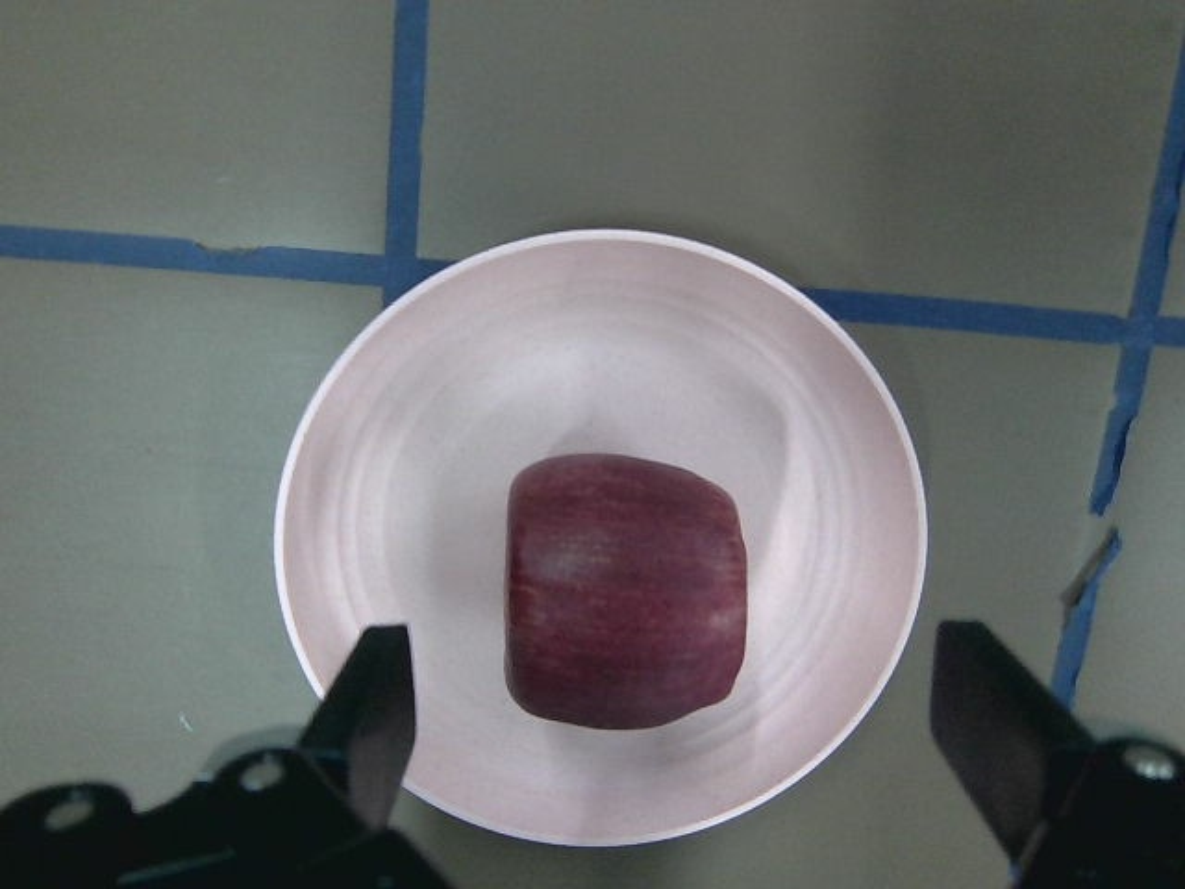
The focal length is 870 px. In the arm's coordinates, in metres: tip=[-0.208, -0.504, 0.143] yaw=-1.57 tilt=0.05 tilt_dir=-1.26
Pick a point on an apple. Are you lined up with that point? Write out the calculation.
Apple: pixel (626, 593)
Going straight down, the gripper lands at: (649, 557)
Error right in the image ≈ -0.006 m
Error up in the image ≈ -0.008 m
Image right, in the arm's axes = (cos(yaw), sin(yaw)) = (cos(-1.57), sin(-1.57)) = (0.001, -1.000)
Image up, in the arm's axes = (-sin(yaw), cos(yaw)) = (1.000, 0.001)
Move = error right × image right + error up × image up = -0.006 × (0.001, -1.000) + (-0.008) × (1.000, 0.001) = (-0.008, 0.006) m
New position = tip + move = (-0.208, -0.504) + (-0.008, 0.006) = (-0.216, -0.498) m
Length of the move = √((-0.008)² + 0.006²) = 0.010 m
Lined up (within 0.02 m)? 0.010 < 0.02, so yes
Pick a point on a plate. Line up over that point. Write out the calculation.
Plate: pixel (639, 343)
Going straight down, the gripper lands at: (649, 557)
Error right in the image ≈ 0.002 m
Error up in the image ≈ 0.046 m
Image right, in the arm's axes = (cos(yaw), sin(yaw)) = (cos(-1.57), sin(-1.57)) = (0.001, -1.000)
Image up, in the arm's axes = (-sin(yaw), cos(yaw)) = (1.000, 0.001)
Move = error right × image right + error up × image up = 0.002 × (0.001, -1.000) + 0.046 × (1.000, 0.001) = (0.046, -0.002) m
New position = tip + move = (-0.208, -0.504) + (0.046, -0.002) = (-0.162, -0.506) m
Length of the move = √(0.046² + (-0.002)²) = 0.046 m
Already lined up (within 0.02 m)? 0.046 ≥ 0.02, so no
